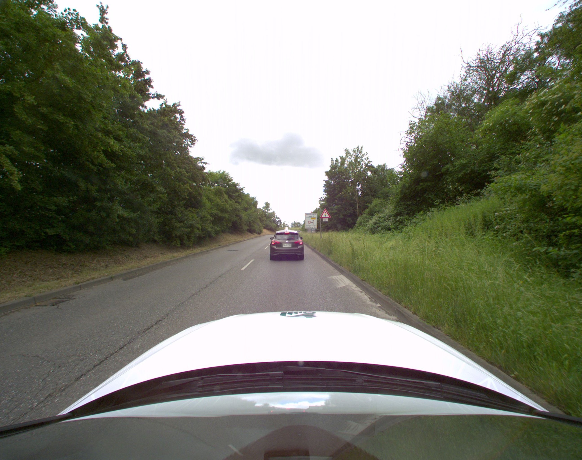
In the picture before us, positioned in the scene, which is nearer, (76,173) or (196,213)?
(76,173)

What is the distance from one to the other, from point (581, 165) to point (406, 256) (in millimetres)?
2983

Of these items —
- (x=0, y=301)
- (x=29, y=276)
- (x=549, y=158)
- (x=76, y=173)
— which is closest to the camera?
(x=549, y=158)

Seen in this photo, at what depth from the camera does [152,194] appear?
10.2 m

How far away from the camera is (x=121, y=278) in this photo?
22.8 feet

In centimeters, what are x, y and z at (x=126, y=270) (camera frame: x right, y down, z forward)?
(-585, 143, 754)

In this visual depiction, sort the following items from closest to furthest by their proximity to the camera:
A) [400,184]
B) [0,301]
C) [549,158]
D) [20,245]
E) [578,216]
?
1. [549,158]
2. [578,216]
3. [0,301]
4. [20,245]
5. [400,184]

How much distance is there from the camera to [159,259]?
9.91 m

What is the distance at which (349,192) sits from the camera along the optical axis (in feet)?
128

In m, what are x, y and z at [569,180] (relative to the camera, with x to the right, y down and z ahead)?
(4.69, -0.81, 3.72)

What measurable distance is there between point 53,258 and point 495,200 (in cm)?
1495

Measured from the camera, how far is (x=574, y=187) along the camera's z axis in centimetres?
296

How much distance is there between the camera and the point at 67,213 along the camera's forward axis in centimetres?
778

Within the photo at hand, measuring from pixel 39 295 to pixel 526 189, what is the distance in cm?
1039

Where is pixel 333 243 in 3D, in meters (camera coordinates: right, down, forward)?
(2.03, 0.74, 11.39)

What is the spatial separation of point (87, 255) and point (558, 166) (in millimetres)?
12984

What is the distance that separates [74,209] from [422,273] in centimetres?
1162

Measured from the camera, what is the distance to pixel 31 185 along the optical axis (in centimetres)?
696

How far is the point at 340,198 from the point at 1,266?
112ft

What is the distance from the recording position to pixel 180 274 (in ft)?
24.7

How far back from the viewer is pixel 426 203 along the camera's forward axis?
1820cm

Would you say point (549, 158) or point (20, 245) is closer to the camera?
point (549, 158)

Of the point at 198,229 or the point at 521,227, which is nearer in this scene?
the point at 521,227
